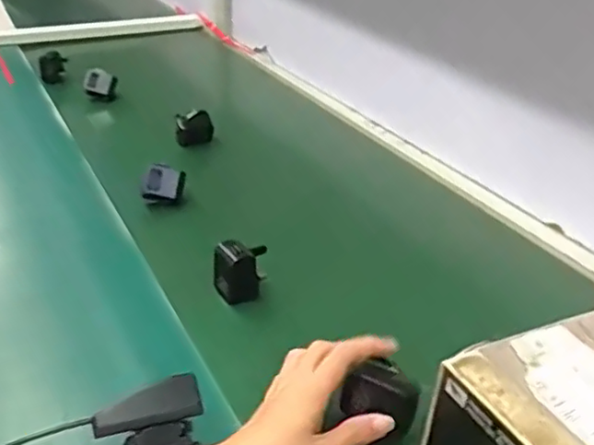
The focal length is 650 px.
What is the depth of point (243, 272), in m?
0.588
